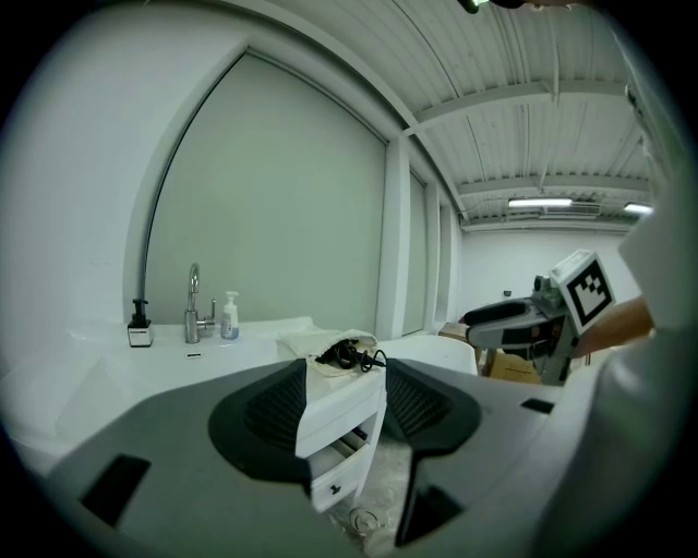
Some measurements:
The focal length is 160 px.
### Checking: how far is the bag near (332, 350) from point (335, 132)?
approximately 1511 millimetres

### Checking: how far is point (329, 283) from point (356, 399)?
approximately 808 millimetres

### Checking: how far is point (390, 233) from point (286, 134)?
approximately 1142 millimetres

